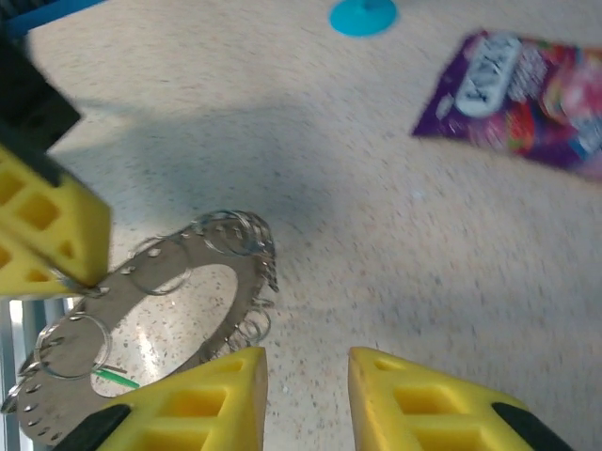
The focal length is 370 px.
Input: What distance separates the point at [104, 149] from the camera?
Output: 359 mm
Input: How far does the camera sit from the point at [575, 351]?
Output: 227 mm
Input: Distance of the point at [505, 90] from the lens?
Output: 293 mm
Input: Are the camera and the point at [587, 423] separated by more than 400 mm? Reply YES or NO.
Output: NO
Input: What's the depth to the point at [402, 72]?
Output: 356 mm
